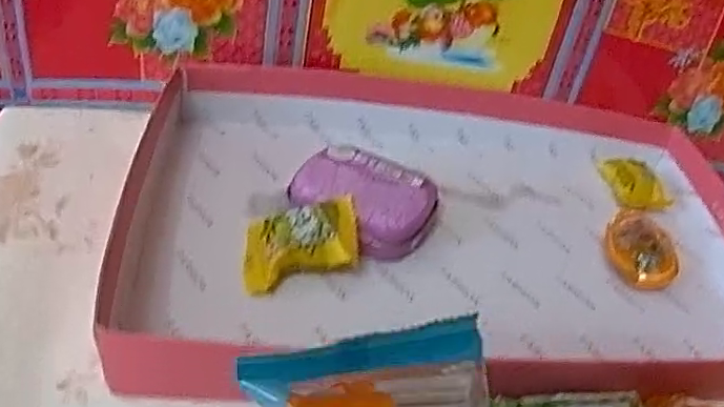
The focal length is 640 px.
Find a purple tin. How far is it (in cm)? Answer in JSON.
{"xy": [392, 197], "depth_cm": 25.9}
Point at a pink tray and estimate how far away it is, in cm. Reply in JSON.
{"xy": [515, 253], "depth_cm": 27.7}
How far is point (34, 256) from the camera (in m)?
0.23
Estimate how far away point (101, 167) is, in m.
0.27
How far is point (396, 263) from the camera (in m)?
0.26
